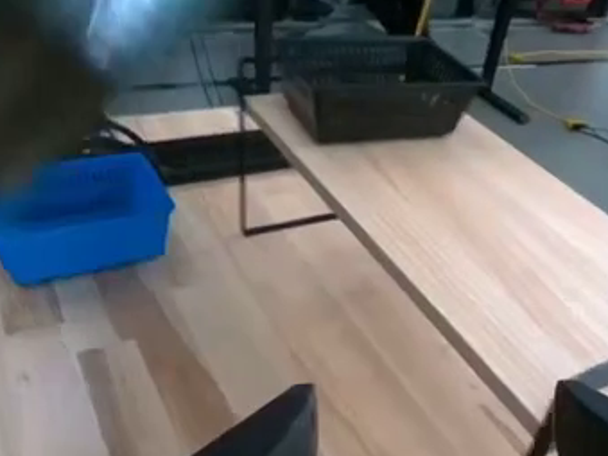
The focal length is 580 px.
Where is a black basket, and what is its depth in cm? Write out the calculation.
Pixel: (373, 88)
Edges: (284, 90), (477, 90)
Size in the image = 477 - 284 = 193 px
True size ≈ 16.3 cm
Distance = focal length · true size / size in the image = 580 · 16.3 / 193 = 49.0 cm
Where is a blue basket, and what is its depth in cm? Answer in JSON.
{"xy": [76, 225], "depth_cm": 49.3}
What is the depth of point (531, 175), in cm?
48.7
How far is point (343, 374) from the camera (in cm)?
48.7
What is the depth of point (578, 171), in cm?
289.2
